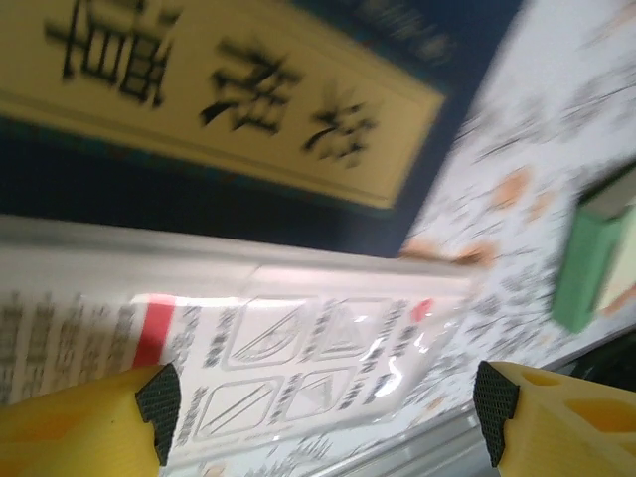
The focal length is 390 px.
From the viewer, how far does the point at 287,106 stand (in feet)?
0.249

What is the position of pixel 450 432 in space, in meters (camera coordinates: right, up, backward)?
(0.089, -0.133, -0.265)

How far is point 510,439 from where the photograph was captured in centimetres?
7.9

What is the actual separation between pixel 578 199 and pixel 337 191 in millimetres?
148

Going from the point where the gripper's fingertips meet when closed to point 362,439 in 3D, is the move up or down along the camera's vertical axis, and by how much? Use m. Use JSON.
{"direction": "down", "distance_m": 0.070}

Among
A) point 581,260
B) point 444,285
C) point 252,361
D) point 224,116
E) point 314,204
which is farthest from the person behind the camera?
point 581,260

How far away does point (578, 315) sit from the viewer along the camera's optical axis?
0.706 ft

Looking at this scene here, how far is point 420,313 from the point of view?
160 mm

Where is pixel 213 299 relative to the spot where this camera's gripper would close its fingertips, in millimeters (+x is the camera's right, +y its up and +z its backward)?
(-29, 19, -3)

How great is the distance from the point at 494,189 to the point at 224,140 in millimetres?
109

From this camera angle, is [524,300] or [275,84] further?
[524,300]

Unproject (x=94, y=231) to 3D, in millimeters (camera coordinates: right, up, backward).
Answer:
(-43, 2, -73)

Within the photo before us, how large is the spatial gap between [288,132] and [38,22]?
42 mm

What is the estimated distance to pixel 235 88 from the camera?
7.0 centimetres

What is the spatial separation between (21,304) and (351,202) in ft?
0.240

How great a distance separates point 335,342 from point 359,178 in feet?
0.214

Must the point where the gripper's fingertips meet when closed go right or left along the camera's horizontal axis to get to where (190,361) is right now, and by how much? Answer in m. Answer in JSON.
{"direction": "left", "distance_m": 0.037}

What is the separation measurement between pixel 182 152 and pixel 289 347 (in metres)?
0.074

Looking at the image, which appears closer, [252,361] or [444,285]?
[252,361]

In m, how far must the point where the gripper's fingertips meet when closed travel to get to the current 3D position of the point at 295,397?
0.055

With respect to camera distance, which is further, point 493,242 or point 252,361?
point 493,242

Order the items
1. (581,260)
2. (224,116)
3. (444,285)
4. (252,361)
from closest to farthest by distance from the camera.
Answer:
(224,116) → (252,361) → (444,285) → (581,260)

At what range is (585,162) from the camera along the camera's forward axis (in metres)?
0.168

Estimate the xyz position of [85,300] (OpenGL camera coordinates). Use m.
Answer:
(-0.049, -0.013, -0.080)

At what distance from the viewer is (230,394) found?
12.0 centimetres

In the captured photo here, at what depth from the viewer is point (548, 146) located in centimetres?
14.7

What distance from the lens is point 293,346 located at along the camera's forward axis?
12.4 cm
